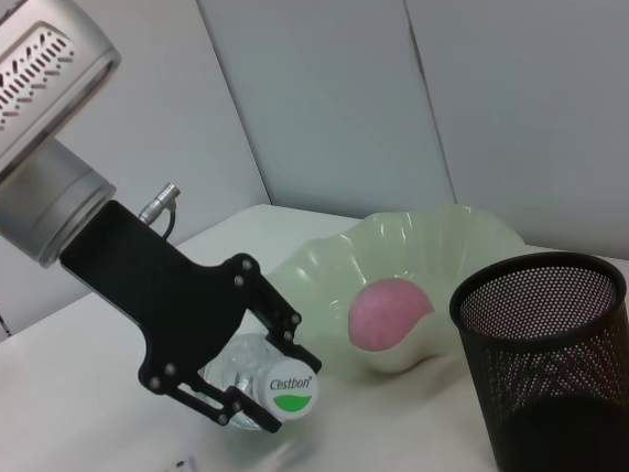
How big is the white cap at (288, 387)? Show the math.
Actual span: about 3.4 cm
Opposite edges: (268, 411), (307, 365)
Span in pixels = sqrt((307 - 268)^2 + (411 - 365)^2) = 60 px
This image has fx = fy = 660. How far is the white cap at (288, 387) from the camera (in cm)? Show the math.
Depth = focal length * actual span / span in pixels = 660 * 3.4 / 60 = 37.4 cm
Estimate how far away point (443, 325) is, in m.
0.44
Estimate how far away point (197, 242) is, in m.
0.93
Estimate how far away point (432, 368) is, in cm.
48.2
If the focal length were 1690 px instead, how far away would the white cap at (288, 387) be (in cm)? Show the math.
Depth = focal length * actual span / span in pixels = 1690 * 3.4 / 60 = 95.8 cm
